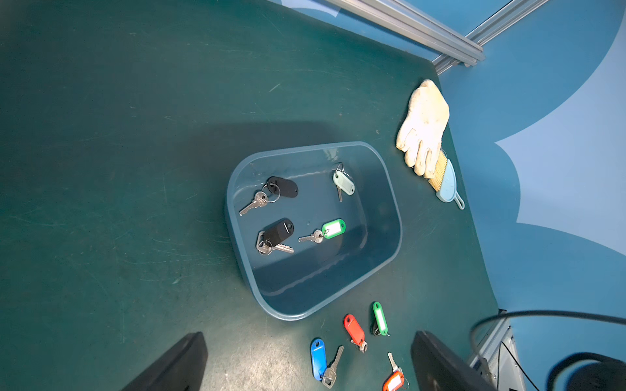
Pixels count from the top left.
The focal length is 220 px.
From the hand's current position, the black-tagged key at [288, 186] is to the left.
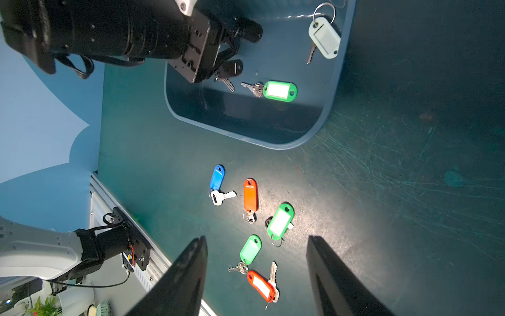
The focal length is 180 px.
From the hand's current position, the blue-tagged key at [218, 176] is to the left.
